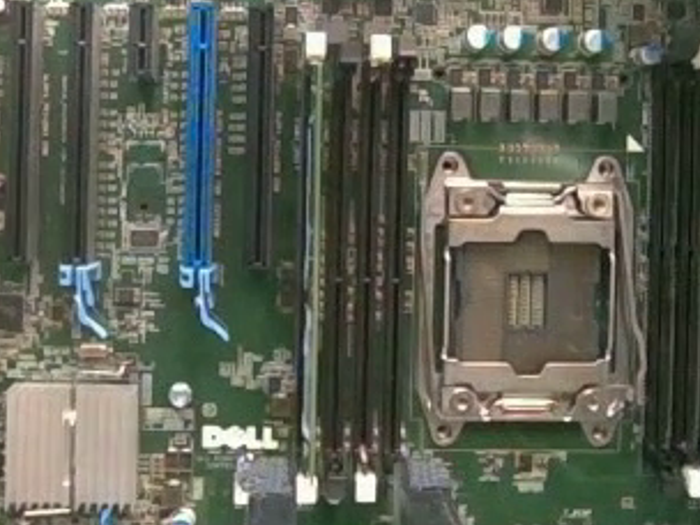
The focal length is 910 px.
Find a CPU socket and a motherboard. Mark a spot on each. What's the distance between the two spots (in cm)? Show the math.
CPU socket: at (528, 323), depth ≈ 31.9 cm
Motherboard: at (268, 173), depth ≈ 31.6 cm
Offset across the image ≈ 10.6 cm
Depth offset = 31.9 − 31.6 = 0.3 cm
Distance = √(offset across the image² + depth offset²) = √(10.6² + 0.3²) = 10.6 cm
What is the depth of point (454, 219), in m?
0.31
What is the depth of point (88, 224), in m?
0.31
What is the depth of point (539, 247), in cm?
31.9
